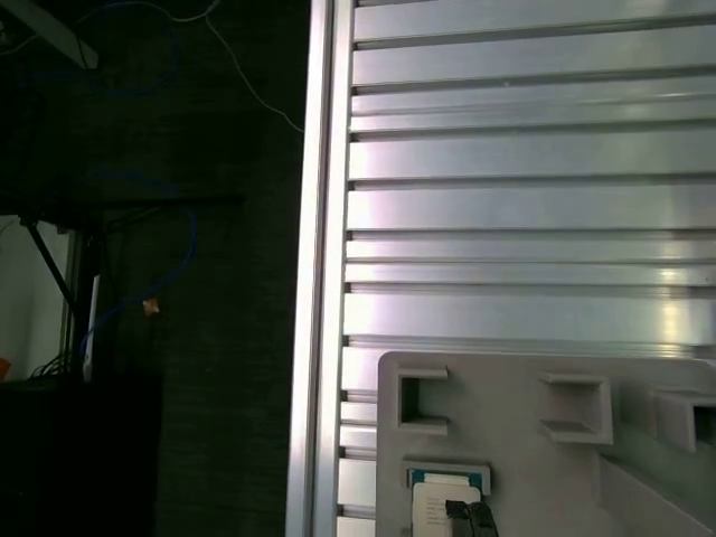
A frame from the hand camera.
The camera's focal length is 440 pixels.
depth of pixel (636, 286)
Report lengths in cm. around 30.5 centimeters
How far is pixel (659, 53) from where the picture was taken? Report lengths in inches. around 12.4 inches
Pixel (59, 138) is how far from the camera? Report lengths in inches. around 50.1 inches
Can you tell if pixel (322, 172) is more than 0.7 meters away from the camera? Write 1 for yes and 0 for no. 0
